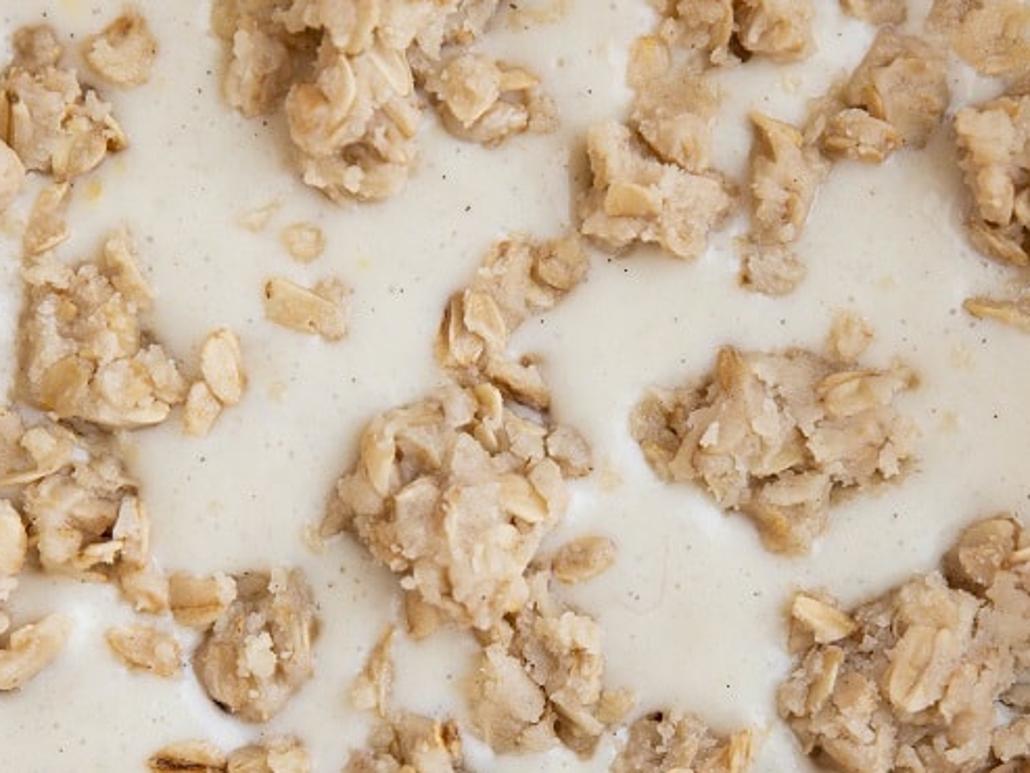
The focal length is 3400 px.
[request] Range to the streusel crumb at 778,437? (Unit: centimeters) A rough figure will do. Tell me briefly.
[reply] Depth: 35 cm.
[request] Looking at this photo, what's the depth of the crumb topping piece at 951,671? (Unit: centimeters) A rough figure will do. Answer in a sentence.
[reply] I'd say 34 cm.
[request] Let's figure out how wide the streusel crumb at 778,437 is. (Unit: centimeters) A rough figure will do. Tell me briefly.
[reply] The streusel crumb at 778,437: about 3 cm.
